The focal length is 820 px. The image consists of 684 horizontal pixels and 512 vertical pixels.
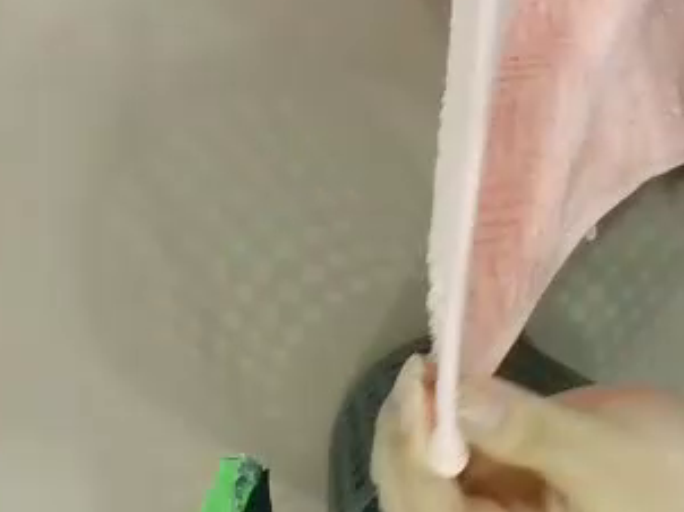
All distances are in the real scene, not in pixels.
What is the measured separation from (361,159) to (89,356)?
0.779 feet

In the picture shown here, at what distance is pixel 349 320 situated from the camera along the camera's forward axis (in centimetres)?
58.1

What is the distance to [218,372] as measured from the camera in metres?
0.579

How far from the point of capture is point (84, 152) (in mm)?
537

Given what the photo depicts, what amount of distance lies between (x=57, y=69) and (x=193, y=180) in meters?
0.121

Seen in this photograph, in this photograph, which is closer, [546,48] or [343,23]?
[546,48]

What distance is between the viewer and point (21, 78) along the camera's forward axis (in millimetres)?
521

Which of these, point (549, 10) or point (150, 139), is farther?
point (150, 139)

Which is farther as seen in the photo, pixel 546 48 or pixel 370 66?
pixel 370 66

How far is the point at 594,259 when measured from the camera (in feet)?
1.944

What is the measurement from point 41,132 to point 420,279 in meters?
0.283

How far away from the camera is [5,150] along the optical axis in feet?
1.739

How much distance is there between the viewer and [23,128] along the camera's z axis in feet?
1.732

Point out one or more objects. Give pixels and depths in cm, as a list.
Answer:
- towel (531, 78): 39.2 cm

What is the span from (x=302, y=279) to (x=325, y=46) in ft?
0.525

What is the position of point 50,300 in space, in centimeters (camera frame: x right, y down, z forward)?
(-20.6, 3.1, 55.6)

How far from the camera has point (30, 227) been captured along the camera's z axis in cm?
54.3

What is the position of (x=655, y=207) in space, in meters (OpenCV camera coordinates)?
(0.236, -0.037, 0.589)
